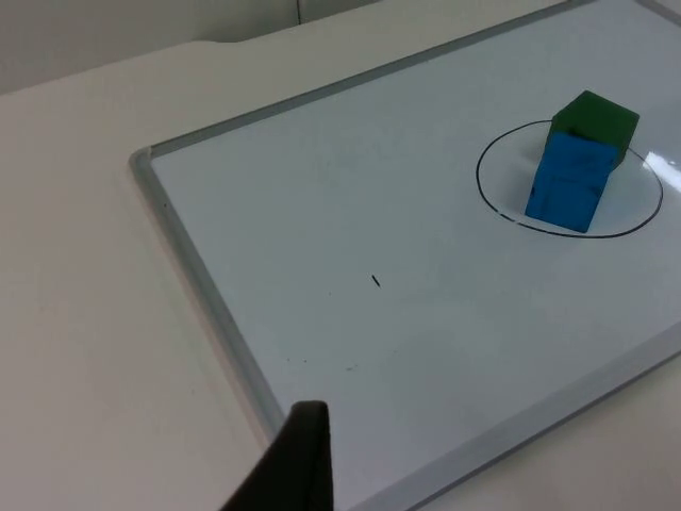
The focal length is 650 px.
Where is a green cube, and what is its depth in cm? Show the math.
Position in the image: (592, 117)
Endpoints: (560, 111), (630, 139)
Span in pixels = √((630 - 560)² + (139 - 111)²) = 75 px
Actual span ≈ 5.7 cm
Depth = focal length × actual span / span in pixels = 650 × 5.7 / 75 = 49.4 cm
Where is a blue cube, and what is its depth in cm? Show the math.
Position in the image: (576, 167)
Endpoints: (557, 225), (586, 139)
Span in pixels = √((586 - 557)² + (225 - 139)²) = 91 px
Actual span ≈ 6.7 cm
Depth = focal length × actual span / span in pixels = 650 × 6.7 / 91 = 47.9 cm
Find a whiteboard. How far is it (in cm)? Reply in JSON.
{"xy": [365, 286], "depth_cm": 48.2}
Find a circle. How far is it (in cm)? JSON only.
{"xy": [507, 167], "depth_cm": 56.1}
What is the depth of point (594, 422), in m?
0.409
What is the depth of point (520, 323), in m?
0.456
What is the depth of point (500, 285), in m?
0.479
